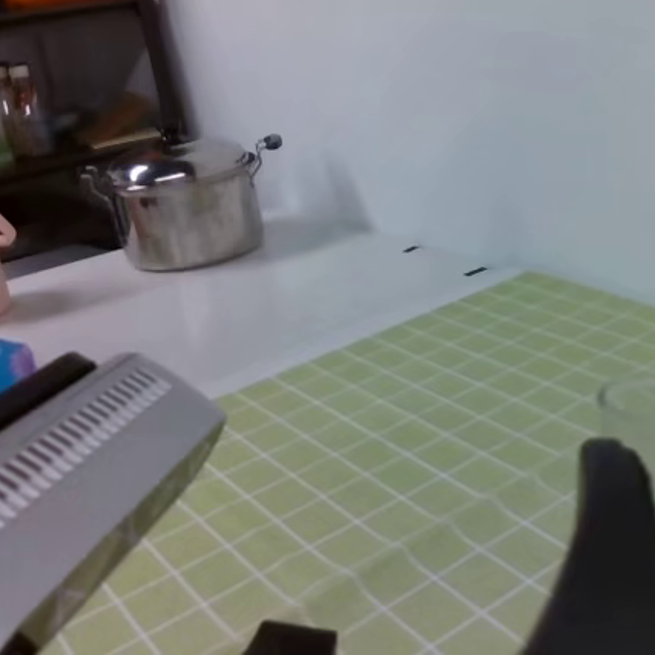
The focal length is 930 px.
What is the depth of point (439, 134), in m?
1.181
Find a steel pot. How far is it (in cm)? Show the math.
Location: (183, 206)
Endpoints: (181, 144), (191, 267)
Size in the image = sqrt((191 - 181)**2 + (267 - 144)**2) = 123 px
Actual size ~ 17.9 cm
Distance = focal length * actual size / size in the image = 930 * 17.9 / 123 = 135.3 cm
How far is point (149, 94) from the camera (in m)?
1.931
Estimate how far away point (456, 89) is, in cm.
112.8
